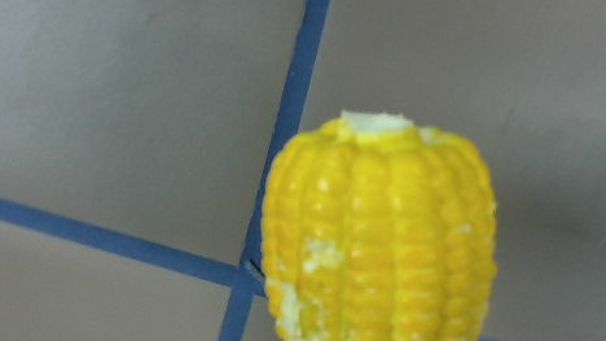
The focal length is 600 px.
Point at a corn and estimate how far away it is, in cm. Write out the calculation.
Location: (378, 208)
Opposite edges: (267, 292), (490, 288)
Apparent size = √((490 - 267)² + (292 - 288)²) = 223 px
Actual size ≈ 4.6 cm
Distance = focal length × actual size / apparent size = 600 × 4.6 / 223 = 12.4 cm
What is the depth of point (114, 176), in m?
0.26
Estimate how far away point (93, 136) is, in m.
0.26
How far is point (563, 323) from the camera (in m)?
0.25
